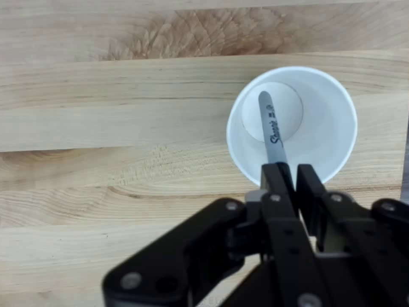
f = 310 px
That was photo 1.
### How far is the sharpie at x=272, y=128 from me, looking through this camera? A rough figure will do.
0.20 m

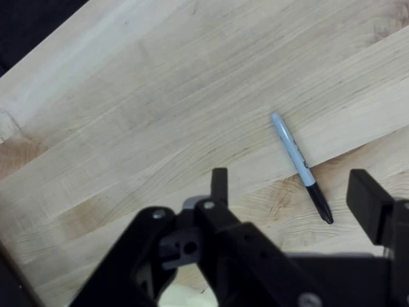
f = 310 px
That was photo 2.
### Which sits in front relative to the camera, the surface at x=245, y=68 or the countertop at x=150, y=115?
the surface at x=245, y=68

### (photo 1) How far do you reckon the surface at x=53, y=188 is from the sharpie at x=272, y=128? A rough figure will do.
0.26 m

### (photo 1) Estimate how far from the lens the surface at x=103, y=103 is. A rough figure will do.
0.32 m

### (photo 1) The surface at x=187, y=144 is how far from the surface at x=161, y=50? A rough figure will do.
0.09 m

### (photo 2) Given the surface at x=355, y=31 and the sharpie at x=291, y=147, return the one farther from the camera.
the sharpie at x=291, y=147

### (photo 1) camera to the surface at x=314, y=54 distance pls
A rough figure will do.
0.29 m

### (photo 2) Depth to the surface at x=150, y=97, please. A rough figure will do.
0.37 m

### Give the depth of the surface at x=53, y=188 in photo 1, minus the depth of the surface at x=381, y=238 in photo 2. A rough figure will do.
0.22 m

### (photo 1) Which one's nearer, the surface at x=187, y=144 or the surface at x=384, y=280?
the surface at x=384, y=280

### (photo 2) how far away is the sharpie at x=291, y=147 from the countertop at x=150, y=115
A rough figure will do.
0.17 m

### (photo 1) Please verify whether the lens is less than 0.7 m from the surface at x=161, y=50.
yep

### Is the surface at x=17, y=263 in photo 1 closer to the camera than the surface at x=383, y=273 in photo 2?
nope

